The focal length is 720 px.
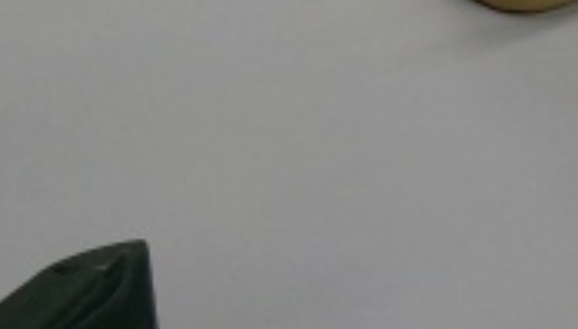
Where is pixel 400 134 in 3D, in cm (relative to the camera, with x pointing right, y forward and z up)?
(4.1, 26.0, 1.1)

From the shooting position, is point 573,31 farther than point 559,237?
Yes

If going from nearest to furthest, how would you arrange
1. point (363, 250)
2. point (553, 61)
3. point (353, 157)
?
1. point (363, 250)
2. point (353, 157)
3. point (553, 61)

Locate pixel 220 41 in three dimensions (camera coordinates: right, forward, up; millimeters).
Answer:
(-26, 314, 50)

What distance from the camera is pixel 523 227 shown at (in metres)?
0.22

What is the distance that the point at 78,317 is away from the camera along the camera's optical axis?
75 millimetres

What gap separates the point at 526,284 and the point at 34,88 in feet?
0.63

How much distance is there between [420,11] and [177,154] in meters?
0.15

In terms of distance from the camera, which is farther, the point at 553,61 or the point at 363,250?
the point at 553,61

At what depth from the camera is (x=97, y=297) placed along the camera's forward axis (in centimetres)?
8.0

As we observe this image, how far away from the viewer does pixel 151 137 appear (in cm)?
26.0

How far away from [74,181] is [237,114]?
0.201ft

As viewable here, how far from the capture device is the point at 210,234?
0.722 ft

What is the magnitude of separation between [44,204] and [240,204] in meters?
0.06

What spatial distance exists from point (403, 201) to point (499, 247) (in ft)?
0.12

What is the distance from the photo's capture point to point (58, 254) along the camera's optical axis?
0.21 metres

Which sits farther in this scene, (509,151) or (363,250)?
(509,151)

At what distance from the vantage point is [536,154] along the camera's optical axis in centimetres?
25.0

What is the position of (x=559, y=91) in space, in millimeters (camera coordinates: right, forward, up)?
(110, 283, 30)

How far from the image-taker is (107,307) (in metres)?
0.08

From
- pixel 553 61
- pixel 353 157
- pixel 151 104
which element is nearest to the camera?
pixel 353 157

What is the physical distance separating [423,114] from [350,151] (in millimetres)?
37

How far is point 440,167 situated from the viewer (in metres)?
0.24
